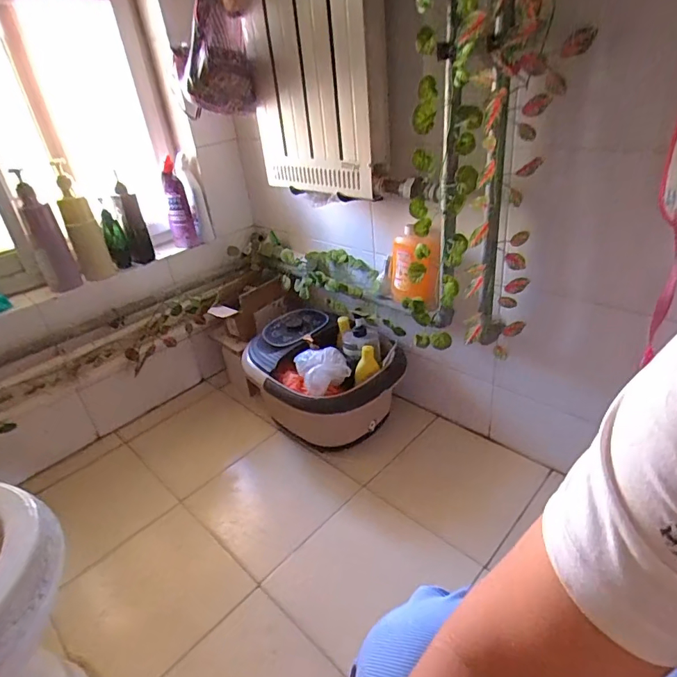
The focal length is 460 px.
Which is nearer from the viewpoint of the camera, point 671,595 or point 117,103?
point 671,595

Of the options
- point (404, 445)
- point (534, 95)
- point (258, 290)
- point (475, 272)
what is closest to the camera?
point (534, 95)

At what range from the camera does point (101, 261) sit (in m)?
1.16

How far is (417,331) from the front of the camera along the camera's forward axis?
3.419 ft

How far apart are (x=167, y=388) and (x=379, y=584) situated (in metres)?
0.84

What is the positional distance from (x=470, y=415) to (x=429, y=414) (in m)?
0.12

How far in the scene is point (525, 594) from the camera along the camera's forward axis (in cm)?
24.9

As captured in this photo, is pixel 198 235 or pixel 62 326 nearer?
pixel 62 326

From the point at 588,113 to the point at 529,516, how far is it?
75.1 centimetres

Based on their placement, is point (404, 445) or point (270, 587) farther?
point (404, 445)

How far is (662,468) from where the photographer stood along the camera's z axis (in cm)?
18.9

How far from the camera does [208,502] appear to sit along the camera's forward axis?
109.1cm

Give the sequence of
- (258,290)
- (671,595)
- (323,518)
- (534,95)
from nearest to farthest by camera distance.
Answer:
(671,595) < (534,95) < (323,518) < (258,290)

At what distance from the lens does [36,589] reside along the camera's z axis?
1.668 feet

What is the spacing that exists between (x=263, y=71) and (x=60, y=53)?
0.58 meters

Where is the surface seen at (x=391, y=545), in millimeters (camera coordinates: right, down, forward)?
(103, 399, 890)

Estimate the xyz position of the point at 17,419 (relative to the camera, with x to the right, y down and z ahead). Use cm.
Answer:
(-73.1, 18.4, 104.9)

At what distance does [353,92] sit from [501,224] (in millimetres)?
388

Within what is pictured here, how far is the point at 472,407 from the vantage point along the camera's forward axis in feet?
3.62

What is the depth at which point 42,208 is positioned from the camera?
1.04 metres

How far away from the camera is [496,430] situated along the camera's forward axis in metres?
1.08

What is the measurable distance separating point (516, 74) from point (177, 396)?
1.13 m

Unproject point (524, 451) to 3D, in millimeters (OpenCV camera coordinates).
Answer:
(429, 261, 1064)
